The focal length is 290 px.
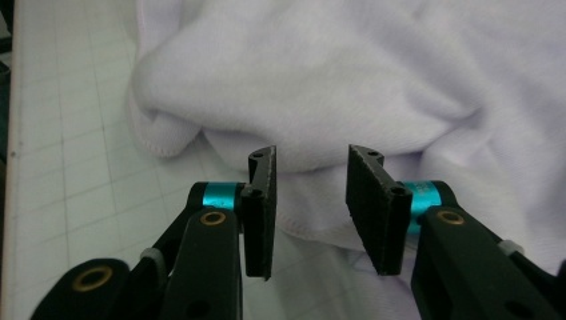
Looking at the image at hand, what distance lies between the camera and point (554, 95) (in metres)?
0.181

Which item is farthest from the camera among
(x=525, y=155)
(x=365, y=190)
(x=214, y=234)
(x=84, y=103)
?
(x=84, y=103)

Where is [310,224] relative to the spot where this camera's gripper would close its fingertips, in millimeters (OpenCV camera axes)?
(4, 24, 26)

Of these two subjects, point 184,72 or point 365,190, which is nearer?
point 365,190

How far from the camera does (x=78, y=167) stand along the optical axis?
0.160 meters

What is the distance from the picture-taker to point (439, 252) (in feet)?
0.198

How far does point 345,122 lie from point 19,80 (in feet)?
0.712

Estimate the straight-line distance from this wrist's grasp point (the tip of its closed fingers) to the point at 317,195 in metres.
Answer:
0.028

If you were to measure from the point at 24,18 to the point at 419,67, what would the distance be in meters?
0.299

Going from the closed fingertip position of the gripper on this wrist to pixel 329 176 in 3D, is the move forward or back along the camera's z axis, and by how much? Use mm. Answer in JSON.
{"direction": "forward", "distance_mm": 29}

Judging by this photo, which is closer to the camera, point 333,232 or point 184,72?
point 333,232

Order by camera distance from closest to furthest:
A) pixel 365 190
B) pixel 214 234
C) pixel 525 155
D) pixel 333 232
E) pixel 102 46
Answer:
pixel 214 234
pixel 365 190
pixel 333 232
pixel 525 155
pixel 102 46

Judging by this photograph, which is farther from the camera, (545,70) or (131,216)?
(545,70)

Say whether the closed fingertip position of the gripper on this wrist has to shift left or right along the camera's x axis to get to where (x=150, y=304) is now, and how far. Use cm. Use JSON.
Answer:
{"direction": "left", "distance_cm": 3.5}

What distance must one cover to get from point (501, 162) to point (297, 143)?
0.113 m

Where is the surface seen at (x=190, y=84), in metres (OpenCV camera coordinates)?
(-0.051, -0.042, 0.161)

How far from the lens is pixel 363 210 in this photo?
0.090m

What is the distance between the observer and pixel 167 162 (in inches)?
6.31

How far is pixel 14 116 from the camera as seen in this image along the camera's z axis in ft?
0.586

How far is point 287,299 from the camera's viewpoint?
0.125 meters

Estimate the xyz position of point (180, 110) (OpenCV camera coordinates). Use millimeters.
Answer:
(-54, -26, 154)

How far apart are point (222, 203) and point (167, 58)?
0.122m

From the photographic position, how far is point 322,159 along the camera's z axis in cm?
14.0

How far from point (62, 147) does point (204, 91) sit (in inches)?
3.57

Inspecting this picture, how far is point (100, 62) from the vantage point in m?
0.203

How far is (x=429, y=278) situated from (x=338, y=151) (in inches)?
3.20

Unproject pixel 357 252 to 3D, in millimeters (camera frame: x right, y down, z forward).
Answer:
(35, 43, 134)
